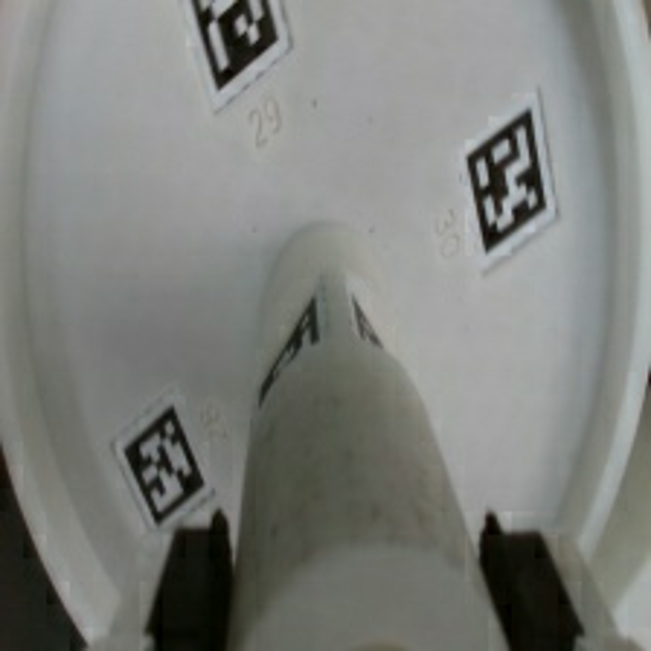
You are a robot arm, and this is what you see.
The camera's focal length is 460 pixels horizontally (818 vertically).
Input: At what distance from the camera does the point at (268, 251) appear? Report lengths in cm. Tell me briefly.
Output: Close to 16.3 cm.
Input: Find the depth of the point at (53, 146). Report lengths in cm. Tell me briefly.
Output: Close to 15.1 cm.
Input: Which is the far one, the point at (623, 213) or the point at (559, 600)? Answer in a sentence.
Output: The point at (623, 213) is deeper.
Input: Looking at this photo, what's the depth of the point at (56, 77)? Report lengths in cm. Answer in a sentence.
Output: I'd say 14.6 cm.
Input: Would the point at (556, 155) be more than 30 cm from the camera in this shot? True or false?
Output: false
